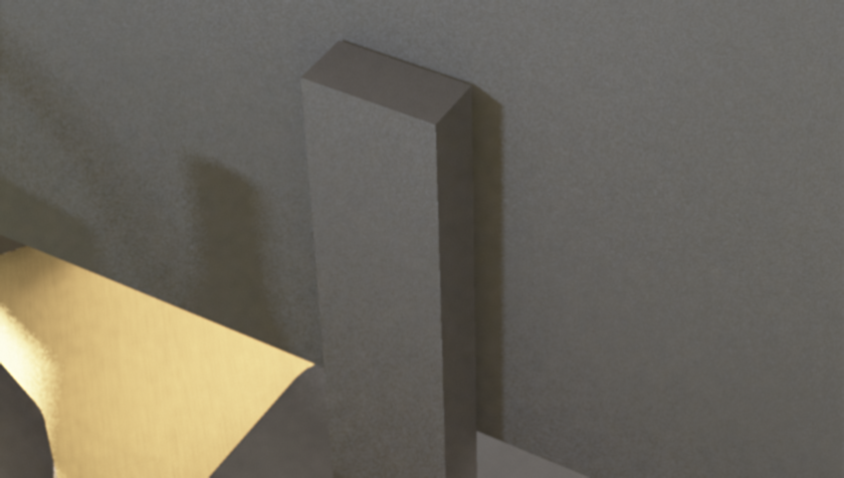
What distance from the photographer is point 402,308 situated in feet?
2.654

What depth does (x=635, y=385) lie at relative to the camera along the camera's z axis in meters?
0.807

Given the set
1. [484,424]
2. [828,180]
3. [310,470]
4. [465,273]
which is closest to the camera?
[828,180]

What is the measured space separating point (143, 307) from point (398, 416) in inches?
10.55

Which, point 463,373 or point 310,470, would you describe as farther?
point 310,470

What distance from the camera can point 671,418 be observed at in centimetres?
80.8

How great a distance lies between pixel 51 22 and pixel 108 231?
0.107m

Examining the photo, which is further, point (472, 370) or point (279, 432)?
point (279, 432)

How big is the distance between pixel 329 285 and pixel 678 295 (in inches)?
5.46

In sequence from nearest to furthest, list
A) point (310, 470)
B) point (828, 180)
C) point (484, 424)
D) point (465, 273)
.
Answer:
point (828, 180) → point (465, 273) → point (484, 424) → point (310, 470)

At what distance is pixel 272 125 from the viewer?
827 millimetres

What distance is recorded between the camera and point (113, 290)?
1.092 metres

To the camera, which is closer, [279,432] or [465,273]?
[465,273]

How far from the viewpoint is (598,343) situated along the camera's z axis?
31.64 inches

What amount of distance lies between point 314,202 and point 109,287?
1.051ft

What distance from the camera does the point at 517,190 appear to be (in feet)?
2.550

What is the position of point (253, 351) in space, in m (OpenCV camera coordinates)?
(-0.083, 0.055, 1.057)

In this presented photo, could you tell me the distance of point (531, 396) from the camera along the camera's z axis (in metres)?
0.843

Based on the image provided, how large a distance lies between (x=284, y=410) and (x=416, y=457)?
0.164 meters

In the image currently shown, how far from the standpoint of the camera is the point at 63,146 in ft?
2.975

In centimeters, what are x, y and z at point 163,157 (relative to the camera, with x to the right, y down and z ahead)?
(-10.5, -3.3, 87.5)

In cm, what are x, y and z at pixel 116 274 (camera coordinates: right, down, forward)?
(-13.3, 1.5, 94.3)

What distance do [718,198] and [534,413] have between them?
15.6 centimetres
